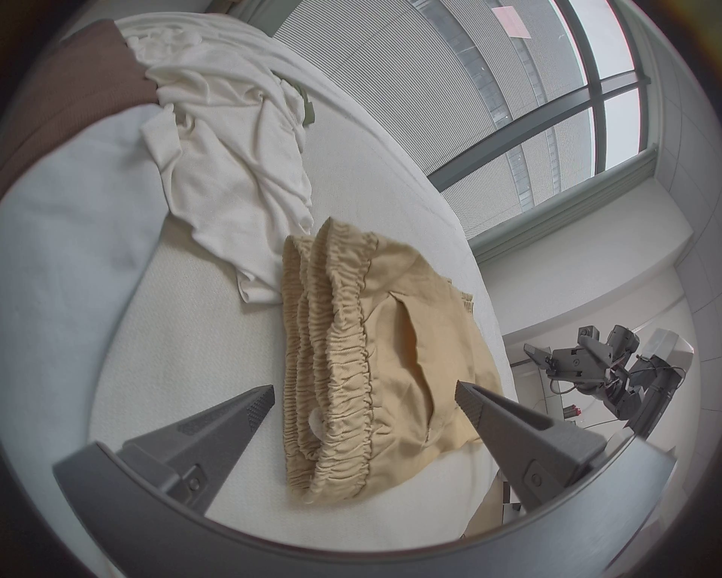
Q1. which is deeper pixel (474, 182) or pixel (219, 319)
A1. pixel (474, 182)

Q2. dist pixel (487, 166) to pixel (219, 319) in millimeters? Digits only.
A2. 1608

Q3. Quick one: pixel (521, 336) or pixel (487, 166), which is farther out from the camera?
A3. pixel (521, 336)

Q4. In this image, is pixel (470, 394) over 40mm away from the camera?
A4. yes

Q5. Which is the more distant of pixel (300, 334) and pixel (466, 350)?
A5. pixel (466, 350)

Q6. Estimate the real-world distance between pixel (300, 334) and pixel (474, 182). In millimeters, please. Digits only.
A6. 1586

